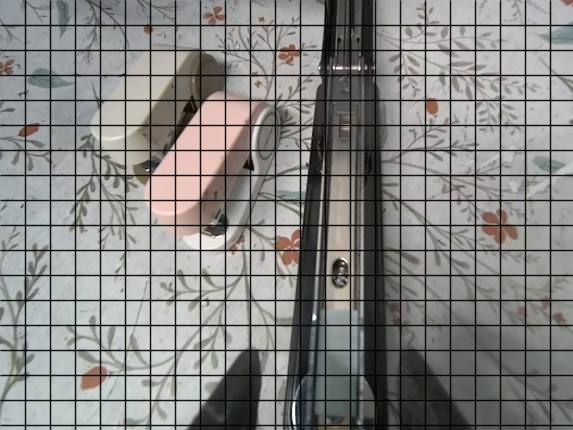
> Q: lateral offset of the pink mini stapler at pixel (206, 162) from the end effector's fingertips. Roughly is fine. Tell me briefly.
Maybe 4 cm to the left.
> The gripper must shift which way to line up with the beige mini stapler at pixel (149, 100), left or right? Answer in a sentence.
It's left for the beige mini stapler at pixel (149, 100).
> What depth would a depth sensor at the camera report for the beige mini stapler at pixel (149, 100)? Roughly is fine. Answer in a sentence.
That's 14 cm.
